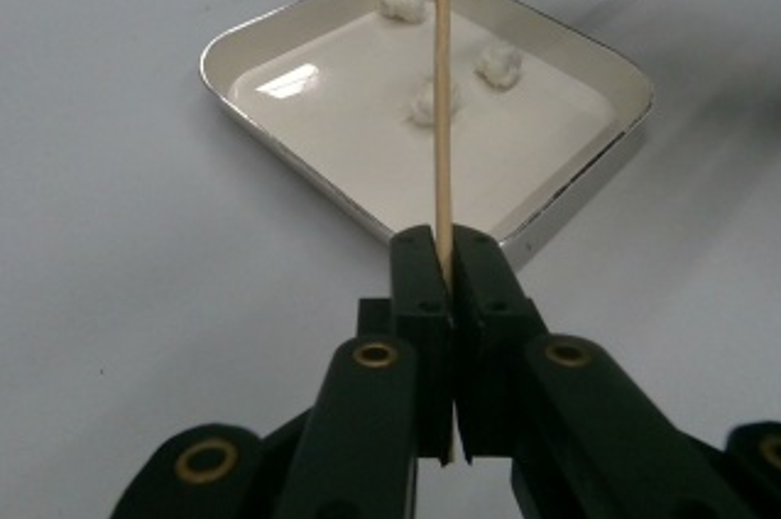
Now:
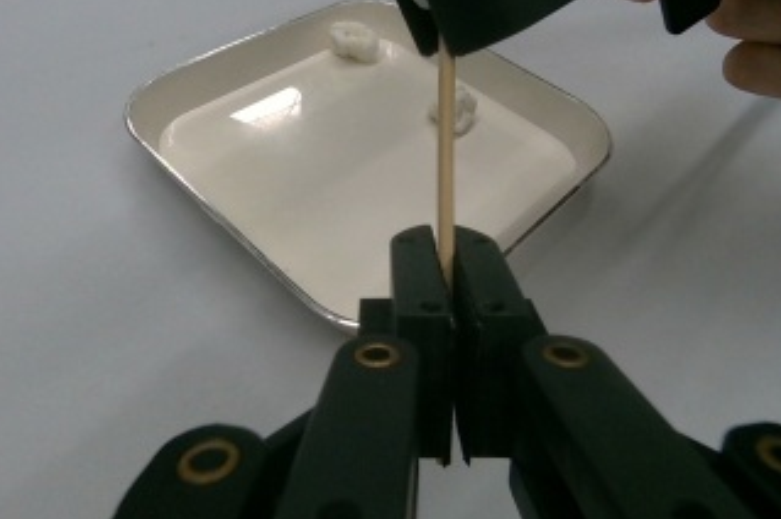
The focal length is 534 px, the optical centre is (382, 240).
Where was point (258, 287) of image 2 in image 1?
[331, 224]
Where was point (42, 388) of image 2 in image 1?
[150, 309]
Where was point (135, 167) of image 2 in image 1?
[211, 117]
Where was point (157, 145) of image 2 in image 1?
[229, 98]
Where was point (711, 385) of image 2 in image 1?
[751, 309]
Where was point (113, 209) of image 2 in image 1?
[192, 157]
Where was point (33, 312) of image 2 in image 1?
[132, 246]
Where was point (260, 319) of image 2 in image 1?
[337, 251]
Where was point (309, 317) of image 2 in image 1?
[381, 249]
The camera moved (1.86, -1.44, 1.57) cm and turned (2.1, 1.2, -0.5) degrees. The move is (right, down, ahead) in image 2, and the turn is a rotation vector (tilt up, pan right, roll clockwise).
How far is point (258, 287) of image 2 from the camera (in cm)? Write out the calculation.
In image 1: (331, 224)
Lens distortion: small
With the camera's turn undone = (331, 224) rotated by (-2.1, -1.2, 0.5) degrees = (320, 243)
Shift in x = 320 - 258 = 62 px
Pixels from centre = 320 - 382 = -62 px
Depth = (focal length * move right - pixels from centre * move ahead) / shift = (534 * 1.86 - (-62) * 1.57) / 62 = (993.24 - (-97.34)) / 62 = 1090.58 / 62 = 17.6 cm
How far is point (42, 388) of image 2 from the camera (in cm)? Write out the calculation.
In image 1: (150, 309)
Lens distortion: small
With the camera's turn undone = (150, 309) rotated by (-2.1, -1.2, 0.5) degrees = (135, 328)
Shift in x = 135 - 42 = 93 px
Pixels from centre = 135 - 382 = -247 px
Depth = (focal length * move right - pixels from centre * move ahead) / shift = (534 * 1.86 - (-247) * 1.57) / 93 = (993.24 - (-387.79)) / 93 = 1381.03 / 93 = 14.8 cm
